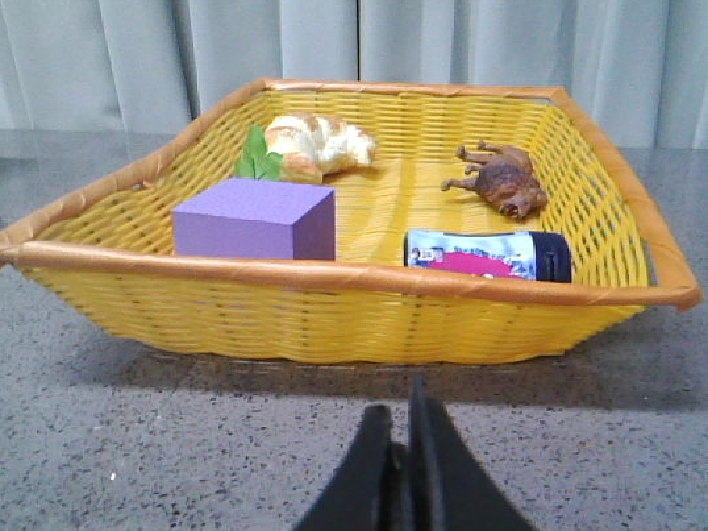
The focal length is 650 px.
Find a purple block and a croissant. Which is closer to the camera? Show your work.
Purple block: at (254, 219), depth ≈ 29.1 cm
Croissant: at (316, 144), depth ≈ 52.4 cm
Comparison: 29.1 < 52.4
Answer: purple block
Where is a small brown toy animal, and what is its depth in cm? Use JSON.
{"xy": [499, 177], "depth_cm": 47.3}
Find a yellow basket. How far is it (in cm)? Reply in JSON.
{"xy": [333, 305], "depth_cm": 26.0}
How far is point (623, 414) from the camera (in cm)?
27.7
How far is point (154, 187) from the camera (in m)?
0.404
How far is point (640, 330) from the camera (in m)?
0.344
